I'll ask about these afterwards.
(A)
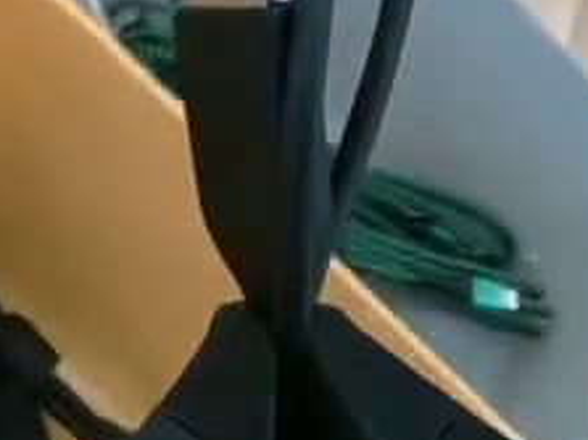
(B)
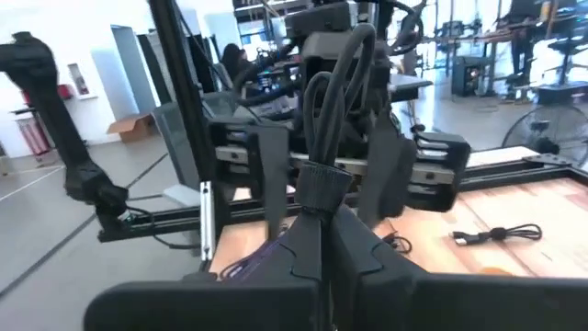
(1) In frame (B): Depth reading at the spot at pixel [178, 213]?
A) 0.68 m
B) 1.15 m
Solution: A
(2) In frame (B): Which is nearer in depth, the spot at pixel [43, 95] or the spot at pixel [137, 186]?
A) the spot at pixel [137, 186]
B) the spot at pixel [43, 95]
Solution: B
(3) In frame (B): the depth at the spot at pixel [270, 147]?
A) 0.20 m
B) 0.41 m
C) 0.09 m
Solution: A
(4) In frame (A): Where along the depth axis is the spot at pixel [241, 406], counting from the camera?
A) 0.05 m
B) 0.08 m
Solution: B
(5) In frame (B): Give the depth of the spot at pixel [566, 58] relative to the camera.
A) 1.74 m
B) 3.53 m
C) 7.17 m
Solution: B
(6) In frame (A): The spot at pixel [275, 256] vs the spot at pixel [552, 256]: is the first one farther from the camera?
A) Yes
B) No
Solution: B
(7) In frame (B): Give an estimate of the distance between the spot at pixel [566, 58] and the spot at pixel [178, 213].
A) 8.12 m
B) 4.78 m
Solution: B
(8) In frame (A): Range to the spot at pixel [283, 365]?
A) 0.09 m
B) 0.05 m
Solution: A
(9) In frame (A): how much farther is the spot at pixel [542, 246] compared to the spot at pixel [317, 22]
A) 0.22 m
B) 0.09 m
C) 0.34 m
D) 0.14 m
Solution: A
